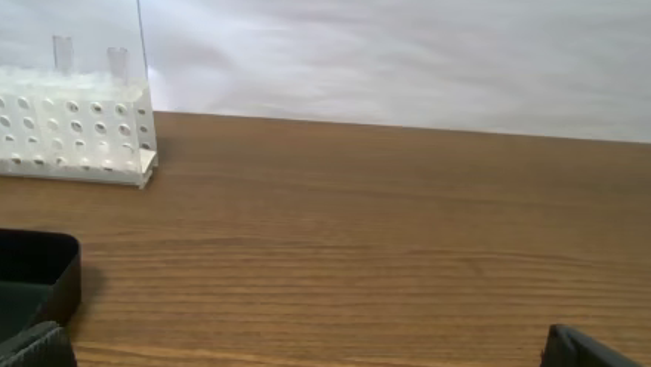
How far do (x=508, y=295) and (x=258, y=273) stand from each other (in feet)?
0.633

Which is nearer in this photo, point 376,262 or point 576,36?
point 376,262

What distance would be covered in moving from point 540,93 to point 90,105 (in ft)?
1.689

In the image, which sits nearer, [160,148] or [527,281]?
[527,281]

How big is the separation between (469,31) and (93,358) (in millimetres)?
511

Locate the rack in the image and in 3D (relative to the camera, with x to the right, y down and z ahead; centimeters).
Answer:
(46, 128), at (-25.4, -5.1, 43.2)

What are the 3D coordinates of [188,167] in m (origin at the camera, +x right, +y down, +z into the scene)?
(-0.143, -0.016, 0.502)

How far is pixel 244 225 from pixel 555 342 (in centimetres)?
35.2

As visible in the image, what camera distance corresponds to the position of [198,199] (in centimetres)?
45.3

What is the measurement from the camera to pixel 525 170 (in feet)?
1.826

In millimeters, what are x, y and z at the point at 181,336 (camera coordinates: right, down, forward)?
(-95, 100, 308)

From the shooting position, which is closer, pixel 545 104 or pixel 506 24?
pixel 506 24

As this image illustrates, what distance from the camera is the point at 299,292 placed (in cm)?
35.5

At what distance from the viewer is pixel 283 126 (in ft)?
1.996

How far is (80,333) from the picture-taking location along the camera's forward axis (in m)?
0.301

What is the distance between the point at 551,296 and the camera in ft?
1.230

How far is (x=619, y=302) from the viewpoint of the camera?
1.230 feet

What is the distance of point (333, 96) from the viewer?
61.6cm
